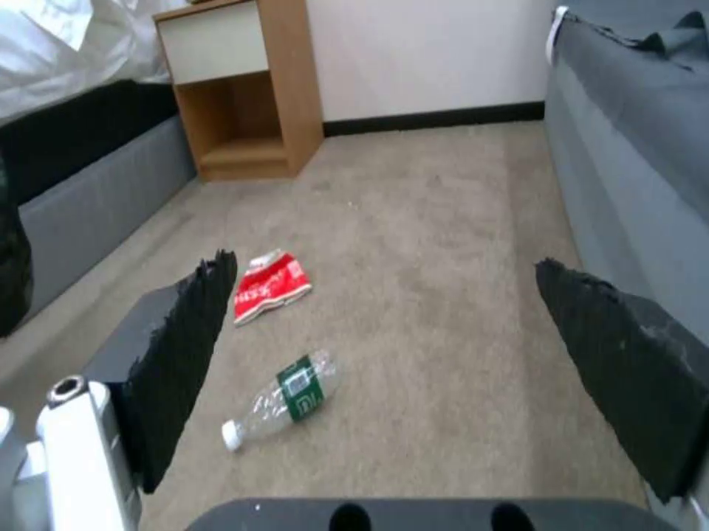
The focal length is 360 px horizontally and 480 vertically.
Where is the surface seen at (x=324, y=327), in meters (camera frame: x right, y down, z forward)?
(-0.058, 0.090, 0.702)

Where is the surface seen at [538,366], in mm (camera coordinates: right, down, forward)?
(287, 117, 561)

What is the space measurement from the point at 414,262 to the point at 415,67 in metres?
0.738

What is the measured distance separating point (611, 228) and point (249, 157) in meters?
1.112

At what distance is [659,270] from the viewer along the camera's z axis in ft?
1.094

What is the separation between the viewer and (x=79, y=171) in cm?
102.8

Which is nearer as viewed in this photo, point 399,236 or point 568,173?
point 568,173

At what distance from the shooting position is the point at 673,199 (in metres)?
0.314

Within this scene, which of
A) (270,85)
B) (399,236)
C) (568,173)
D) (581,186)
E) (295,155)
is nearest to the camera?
(581,186)

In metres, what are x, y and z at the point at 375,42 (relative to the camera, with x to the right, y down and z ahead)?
(0.077, -0.612, 1.306)

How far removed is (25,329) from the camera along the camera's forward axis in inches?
34.18

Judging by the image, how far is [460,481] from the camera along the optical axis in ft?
1.514

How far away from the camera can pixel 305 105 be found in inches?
52.31

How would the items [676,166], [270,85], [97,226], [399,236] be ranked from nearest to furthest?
[676,166] < [399,236] < [97,226] < [270,85]

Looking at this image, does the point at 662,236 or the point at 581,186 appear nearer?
the point at 662,236

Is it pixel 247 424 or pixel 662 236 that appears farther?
pixel 247 424

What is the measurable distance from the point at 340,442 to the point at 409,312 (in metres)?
0.244

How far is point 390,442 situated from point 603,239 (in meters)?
0.373

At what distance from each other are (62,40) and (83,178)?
26.7cm

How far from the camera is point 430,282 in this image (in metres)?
0.744

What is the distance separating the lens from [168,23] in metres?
1.146

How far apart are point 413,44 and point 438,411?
1.057m

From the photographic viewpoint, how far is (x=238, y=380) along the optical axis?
2.114 feet
